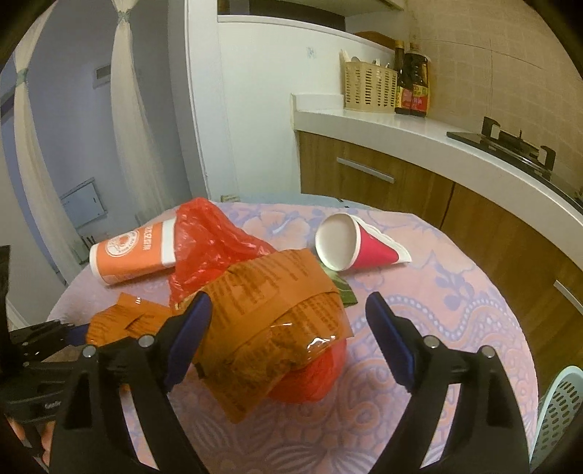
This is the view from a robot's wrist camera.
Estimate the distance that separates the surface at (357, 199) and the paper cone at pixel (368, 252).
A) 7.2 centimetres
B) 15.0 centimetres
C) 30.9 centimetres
C) 30.9 centimetres

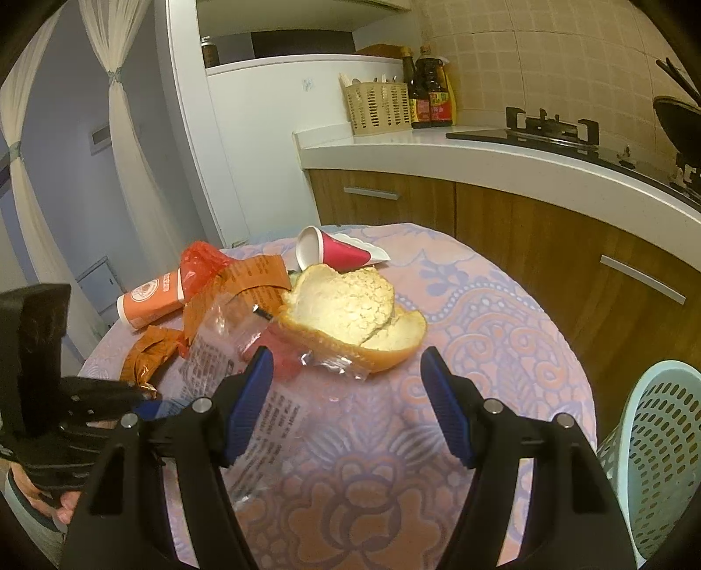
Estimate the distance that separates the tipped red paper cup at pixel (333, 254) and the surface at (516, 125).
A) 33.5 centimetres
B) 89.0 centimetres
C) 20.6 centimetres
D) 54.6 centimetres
D) 54.6 centimetres

